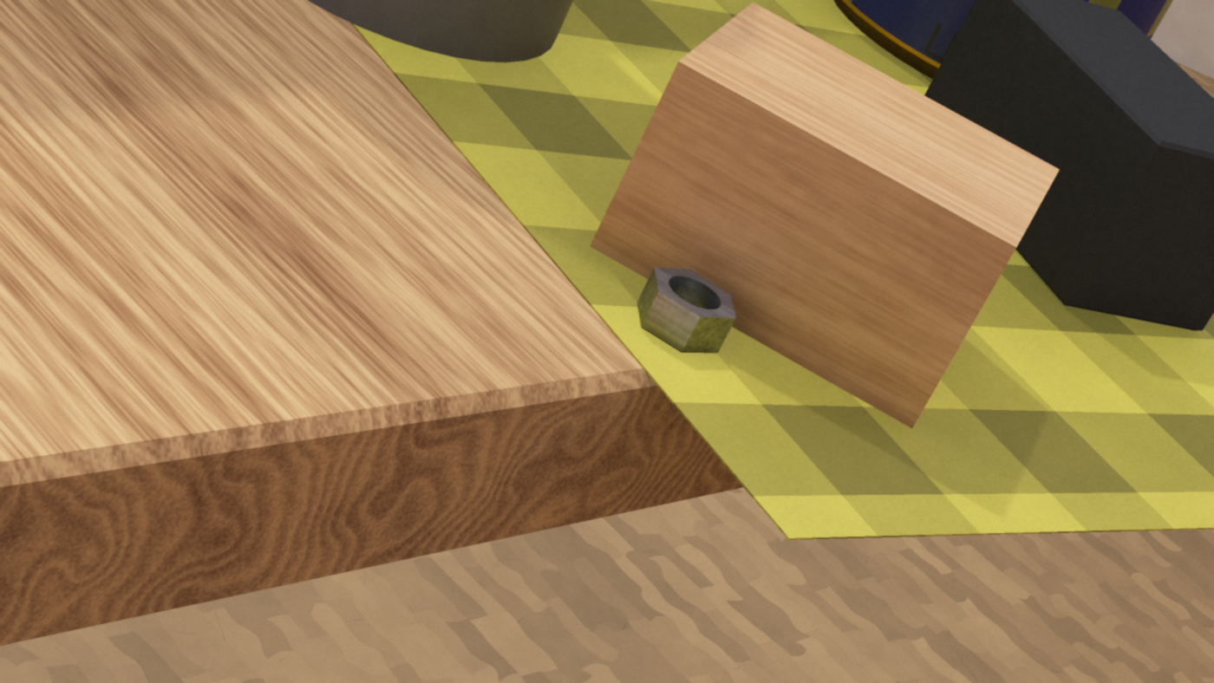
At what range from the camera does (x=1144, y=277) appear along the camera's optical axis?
445 mm

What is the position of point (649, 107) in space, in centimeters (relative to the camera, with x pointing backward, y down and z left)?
(-44.0, -4.3, -0.8)

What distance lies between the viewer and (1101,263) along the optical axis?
1.439 ft

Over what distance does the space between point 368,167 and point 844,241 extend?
0.07 metres

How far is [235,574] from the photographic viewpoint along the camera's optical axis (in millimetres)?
311

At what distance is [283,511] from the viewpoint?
309 mm

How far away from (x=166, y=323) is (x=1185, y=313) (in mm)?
220

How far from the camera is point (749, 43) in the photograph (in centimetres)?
38.5

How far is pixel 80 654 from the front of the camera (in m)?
1.71

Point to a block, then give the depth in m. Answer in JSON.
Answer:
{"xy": [825, 207], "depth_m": 0.365}

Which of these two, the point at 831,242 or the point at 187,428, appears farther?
the point at 831,242

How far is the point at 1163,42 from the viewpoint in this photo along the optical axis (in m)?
4.25

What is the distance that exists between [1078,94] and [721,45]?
97 millimetres

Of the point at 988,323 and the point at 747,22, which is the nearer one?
the point at 747,22

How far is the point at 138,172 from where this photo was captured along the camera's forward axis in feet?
1.11

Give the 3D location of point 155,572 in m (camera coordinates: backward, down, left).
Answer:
(-0.299, 0.029, 0.056)

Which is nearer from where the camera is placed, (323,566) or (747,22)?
(323,566)

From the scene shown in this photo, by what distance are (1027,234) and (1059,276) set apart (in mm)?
13
